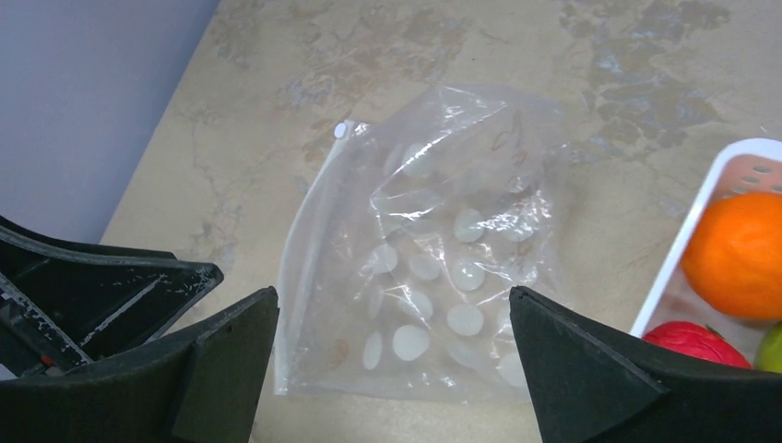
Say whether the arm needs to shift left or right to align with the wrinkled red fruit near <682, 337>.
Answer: Right
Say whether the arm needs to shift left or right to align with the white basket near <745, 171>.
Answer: Right
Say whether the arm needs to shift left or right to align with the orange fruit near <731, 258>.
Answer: Right
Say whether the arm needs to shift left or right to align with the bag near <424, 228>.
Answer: Right
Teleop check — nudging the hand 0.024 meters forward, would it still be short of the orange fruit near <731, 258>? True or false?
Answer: True
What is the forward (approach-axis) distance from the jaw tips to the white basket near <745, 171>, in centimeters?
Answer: 9.8 centimeters
